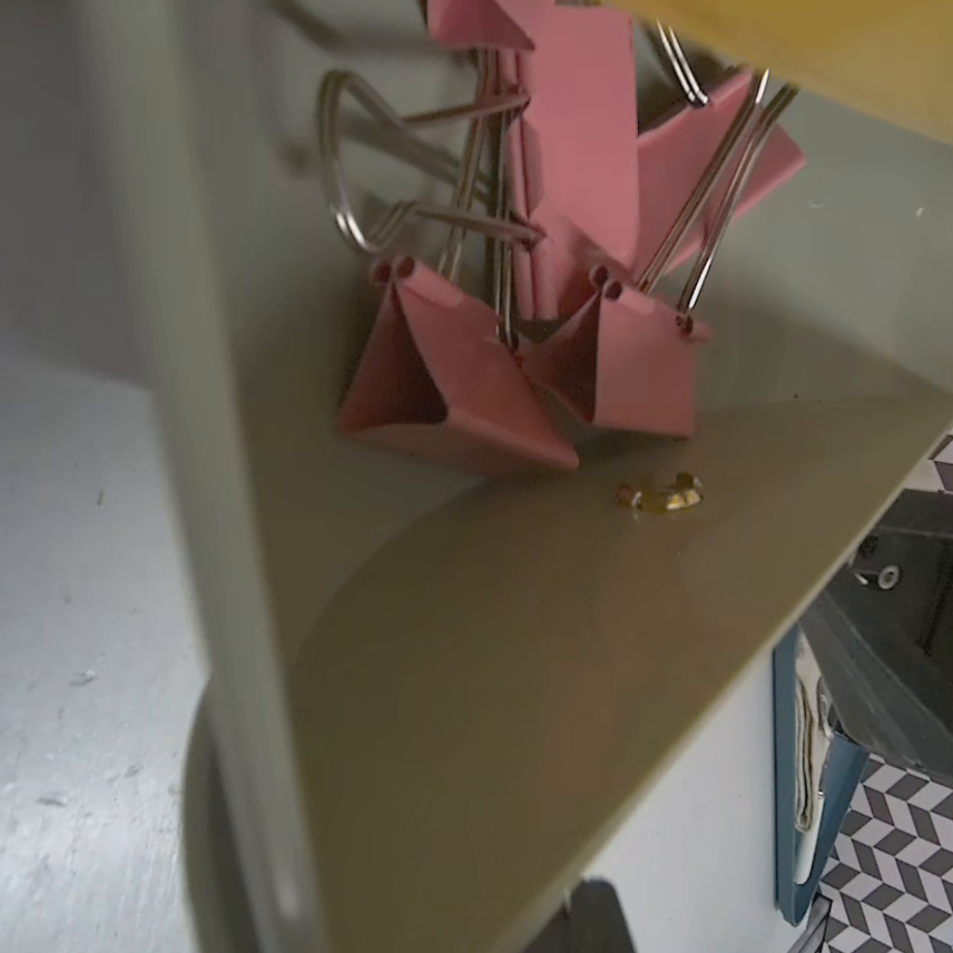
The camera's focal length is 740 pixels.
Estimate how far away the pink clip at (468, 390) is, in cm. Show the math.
Real size ≈ 2.9 cm
Edges: (449, 464), (490, 307)
Size in the image = √((490 − 449)² + (464 − 307)²) = 162 px
Distance from the camera = focal length × real size / size in the image = 740 × 2.9 / 162 = 13.2 cm
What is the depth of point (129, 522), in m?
0.126
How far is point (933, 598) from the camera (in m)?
0.193
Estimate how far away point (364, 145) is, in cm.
12.3
